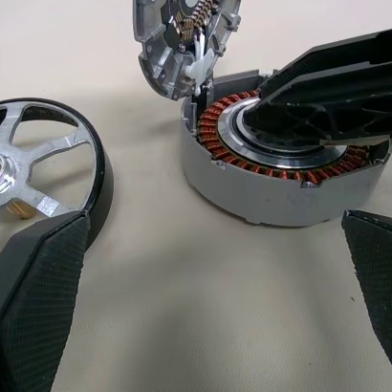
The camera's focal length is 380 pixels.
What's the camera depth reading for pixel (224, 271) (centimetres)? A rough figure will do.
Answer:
14
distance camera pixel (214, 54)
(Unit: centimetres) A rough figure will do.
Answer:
19
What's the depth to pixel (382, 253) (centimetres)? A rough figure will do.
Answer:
9
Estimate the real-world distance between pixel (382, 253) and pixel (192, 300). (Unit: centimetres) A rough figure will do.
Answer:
7
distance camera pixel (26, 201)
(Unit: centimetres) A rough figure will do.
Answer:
13
